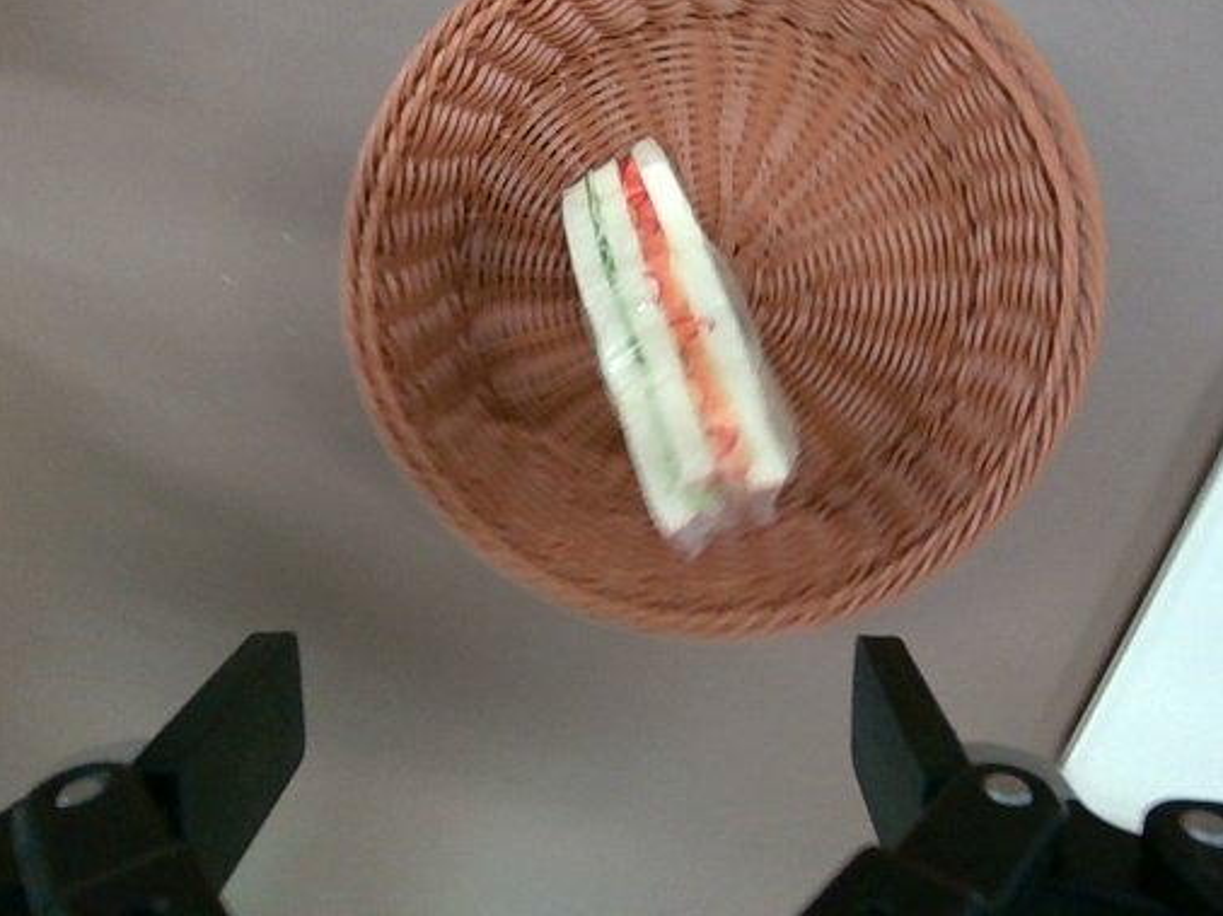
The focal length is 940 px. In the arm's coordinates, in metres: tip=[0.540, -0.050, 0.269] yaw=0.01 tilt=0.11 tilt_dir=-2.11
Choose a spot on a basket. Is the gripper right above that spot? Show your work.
Basket: at (866, 129)
Spot straight below the gripper: (644, 374)
Error right in the image ≈ 0.086 m
Error up in the image ≈ 0.080 m
Image right, in the arm's axes = (cos(yaw), sin(yaw)) = (cos(0.01), sin(0.01)) = (1.000, 0.010)
Image up, in the arm's axes = (-sin(yaw), cos(yaw)) = (-0.010, 1.000)
Move = error right * image right + error up * image up = 0.086 * (1.000, 0.010) + 0.080 * (-0.010, 1.000) = (0.085, 0.081) m
Goal = tip + move = (0.540, -0.050) + (0.085, 0.081) = (0.625, 0.031) m
Distance to move = sqrt(0.085^2 + 0.081^2) = 0.117 m
Lined up (within 0.02 m)? 0.117 >= 0.02, so no
